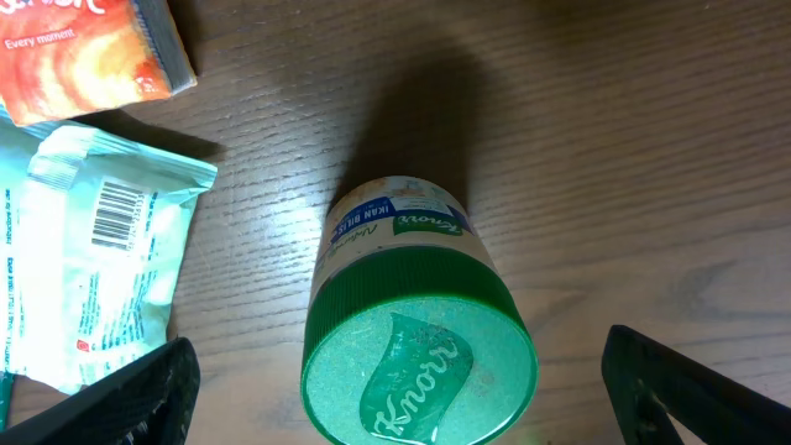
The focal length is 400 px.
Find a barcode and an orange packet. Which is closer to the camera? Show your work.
Barcode: at (121, 199), depth ≈ 14.2 cm
Orange packet: at (92, 51), depth ≈ 11.4 cm
Comparison: 11.4 < 14.2
Closer to the camera: orange packet
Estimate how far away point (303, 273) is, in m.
0.189
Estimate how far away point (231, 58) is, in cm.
14.5
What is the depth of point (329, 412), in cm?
11.1
